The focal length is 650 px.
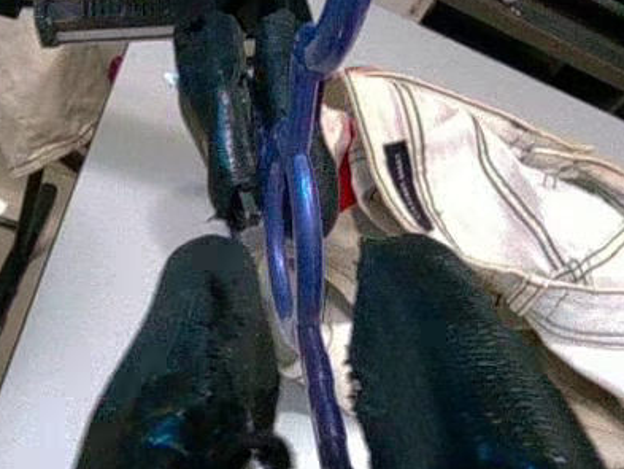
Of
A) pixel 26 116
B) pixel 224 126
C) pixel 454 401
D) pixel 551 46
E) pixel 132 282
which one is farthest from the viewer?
pixel 551 46

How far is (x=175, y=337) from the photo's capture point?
7.2 cm

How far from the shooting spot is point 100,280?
0.37m

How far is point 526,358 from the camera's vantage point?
0.223ft

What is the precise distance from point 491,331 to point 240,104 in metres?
0.09

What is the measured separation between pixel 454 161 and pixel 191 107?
27.6cm

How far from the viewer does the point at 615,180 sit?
1.651ft

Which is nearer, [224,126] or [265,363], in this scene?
[265,363]

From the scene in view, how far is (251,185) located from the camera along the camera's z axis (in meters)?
0.14

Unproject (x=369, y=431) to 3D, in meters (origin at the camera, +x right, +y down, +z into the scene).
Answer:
(0.007, 0.025, 0.083)

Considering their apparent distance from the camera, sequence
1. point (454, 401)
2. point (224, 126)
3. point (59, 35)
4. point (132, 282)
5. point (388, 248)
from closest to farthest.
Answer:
point (454, 401), point (388, 248), point (224, 126), point (59, 35), point (132, 282)

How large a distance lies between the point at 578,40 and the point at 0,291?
1176 millimetres

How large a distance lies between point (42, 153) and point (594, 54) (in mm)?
1068

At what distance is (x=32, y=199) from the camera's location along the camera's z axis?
1.00 metres

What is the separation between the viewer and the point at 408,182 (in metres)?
0.39

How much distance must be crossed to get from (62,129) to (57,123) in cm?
1.1

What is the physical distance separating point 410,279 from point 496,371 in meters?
0.02

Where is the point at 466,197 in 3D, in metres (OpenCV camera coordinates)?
(0.094, -0.023, 0.402)

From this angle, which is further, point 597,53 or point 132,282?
point 597,53

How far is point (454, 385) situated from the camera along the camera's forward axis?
0.07m

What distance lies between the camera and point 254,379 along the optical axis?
7.4cm

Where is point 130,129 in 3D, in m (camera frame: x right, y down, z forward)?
(-0.135, -0.078, 0.471)

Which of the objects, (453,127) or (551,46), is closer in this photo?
(453,127)
